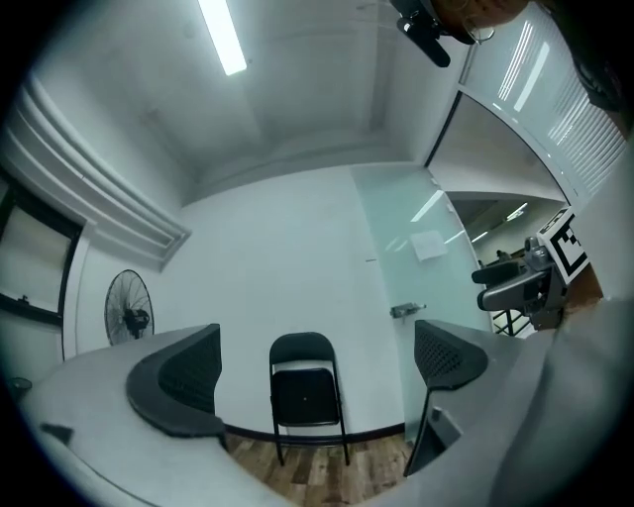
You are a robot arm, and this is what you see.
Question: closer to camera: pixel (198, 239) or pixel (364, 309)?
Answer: pixel (364, 309)

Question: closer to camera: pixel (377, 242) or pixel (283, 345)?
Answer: pixel (283, 345)

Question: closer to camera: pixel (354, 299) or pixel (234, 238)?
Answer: pixel (354, 299)

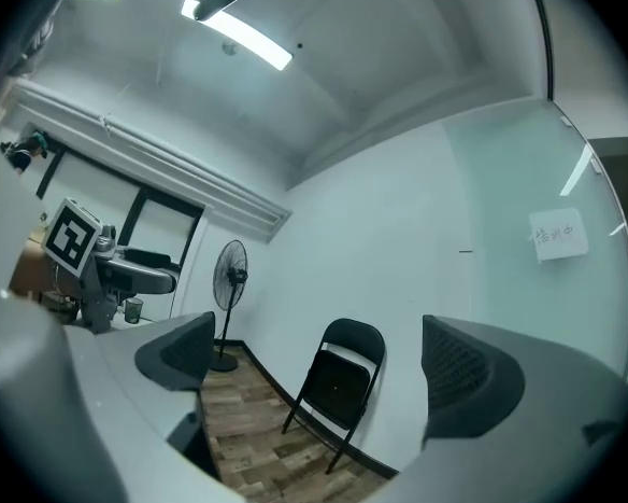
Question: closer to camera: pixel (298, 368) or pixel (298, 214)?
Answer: pixel (298, 368)

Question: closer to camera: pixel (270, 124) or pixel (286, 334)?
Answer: pixel (286, 334)

